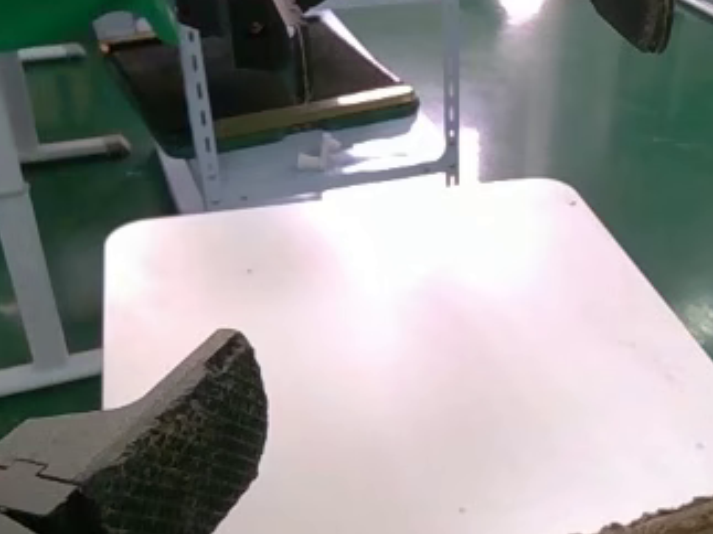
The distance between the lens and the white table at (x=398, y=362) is 0.89 meters.
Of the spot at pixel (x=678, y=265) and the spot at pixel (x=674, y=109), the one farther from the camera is the spot at pixel (x=674, y=109).
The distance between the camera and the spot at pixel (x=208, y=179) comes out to 1.67 meters.
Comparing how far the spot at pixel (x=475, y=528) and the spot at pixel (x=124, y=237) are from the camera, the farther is the spot at pixel (x=124, y=237).
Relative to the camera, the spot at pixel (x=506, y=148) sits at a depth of 2.78 meters.
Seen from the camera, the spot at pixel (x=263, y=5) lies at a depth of 0.25 meters.
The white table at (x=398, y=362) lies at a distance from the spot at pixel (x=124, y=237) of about 0.39 meters.
